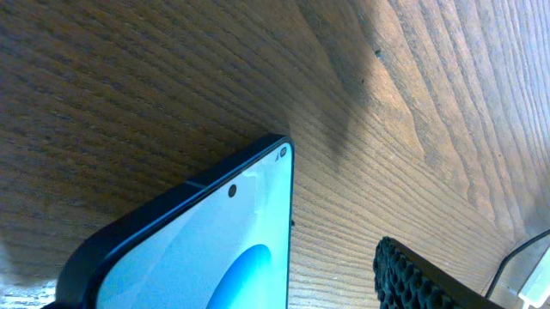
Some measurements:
The gripper must shift which way to line up with the phone, left or right? Answer in JSON.
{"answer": "left"}
